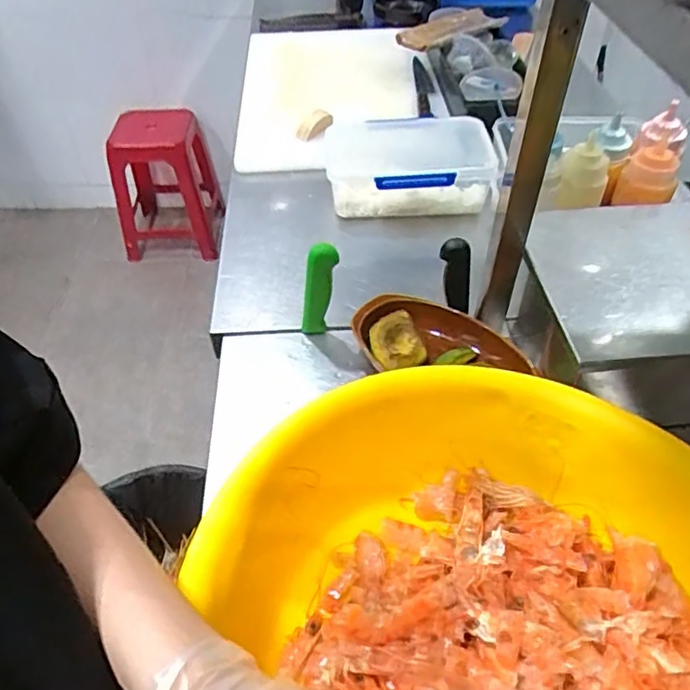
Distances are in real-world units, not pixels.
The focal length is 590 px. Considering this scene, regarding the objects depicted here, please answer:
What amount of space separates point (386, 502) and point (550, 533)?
14.9 cm

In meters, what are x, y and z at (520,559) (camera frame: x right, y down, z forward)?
(0.149, 0.182, 0.499)

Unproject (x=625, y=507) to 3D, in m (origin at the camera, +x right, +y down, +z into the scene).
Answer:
(0.239, 0.139, 0.502)

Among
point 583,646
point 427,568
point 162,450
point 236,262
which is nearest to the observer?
point 583,646

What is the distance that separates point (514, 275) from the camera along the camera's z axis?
2.294ft

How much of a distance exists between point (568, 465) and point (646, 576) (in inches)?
4.18

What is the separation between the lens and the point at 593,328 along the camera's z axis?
56.3cm

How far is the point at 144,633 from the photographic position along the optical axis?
0.260 m

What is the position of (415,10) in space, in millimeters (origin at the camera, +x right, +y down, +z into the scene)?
(160, -755, 1330)

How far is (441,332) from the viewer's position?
0.710 meters

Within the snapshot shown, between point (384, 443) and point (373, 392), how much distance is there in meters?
0.057

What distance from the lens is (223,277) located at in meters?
0.814

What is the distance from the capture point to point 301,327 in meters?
0.750

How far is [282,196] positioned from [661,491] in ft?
2.223

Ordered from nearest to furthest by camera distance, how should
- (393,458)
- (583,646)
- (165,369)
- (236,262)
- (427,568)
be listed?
(583,646), (427,568), (393,458), (236,262), (165,369)

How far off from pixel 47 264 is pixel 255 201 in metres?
1.583

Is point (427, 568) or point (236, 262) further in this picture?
point (236, 262)

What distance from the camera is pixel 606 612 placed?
17.92 inches

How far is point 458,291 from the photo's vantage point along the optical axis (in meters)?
0.714

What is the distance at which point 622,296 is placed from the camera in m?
0.598

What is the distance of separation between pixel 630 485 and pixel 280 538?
0.295 metres

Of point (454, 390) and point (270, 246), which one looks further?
point (270, 246)

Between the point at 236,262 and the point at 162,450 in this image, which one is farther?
the point at 162,450
